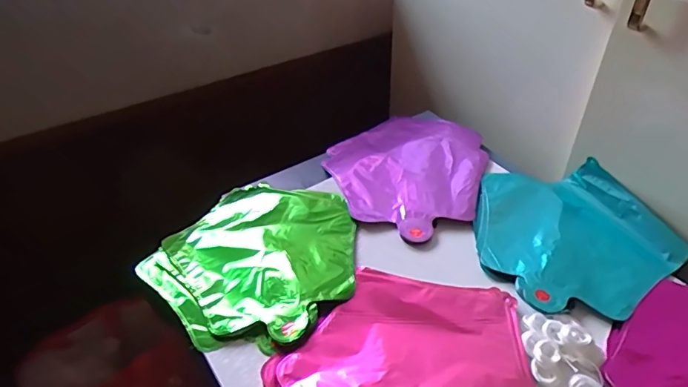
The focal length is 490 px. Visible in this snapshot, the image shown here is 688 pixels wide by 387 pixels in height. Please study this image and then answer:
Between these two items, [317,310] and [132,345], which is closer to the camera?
[317,310]

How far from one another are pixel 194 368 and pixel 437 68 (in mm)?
903

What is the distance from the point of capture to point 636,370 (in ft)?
1.550

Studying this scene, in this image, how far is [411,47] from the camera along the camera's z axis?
3.748ft

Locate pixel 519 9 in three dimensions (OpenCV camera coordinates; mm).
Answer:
(408, -429, 1132)

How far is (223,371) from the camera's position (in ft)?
1.616

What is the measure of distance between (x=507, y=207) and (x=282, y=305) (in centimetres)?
33.1

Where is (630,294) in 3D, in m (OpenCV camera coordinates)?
(0.317, 0.112, 0.539)

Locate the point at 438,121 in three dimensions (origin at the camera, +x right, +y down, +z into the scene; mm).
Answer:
(166, -127, 857)

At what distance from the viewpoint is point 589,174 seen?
678mm

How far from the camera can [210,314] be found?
535mm

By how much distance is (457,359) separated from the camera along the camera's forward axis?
48.3 centimetres

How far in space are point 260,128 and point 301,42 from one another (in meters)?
0.252

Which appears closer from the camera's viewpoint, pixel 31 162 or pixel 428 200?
pixel 428 200

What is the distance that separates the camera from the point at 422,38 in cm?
113.9

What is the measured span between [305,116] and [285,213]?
0.711m

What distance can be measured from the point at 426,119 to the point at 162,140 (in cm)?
61.2

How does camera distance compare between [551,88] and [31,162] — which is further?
[551,88]

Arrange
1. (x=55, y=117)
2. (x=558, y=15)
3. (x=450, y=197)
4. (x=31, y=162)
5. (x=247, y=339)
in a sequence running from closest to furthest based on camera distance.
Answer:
(x=247, y=339) < (x=450, y=197) < (x=55, y=117) < (x=31, y=162) < (x=558, y=15)

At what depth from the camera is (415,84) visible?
1192 mm

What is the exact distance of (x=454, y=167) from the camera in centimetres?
73.0

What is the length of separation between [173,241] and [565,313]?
1.543ft

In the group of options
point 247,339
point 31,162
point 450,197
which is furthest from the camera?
point 31,162
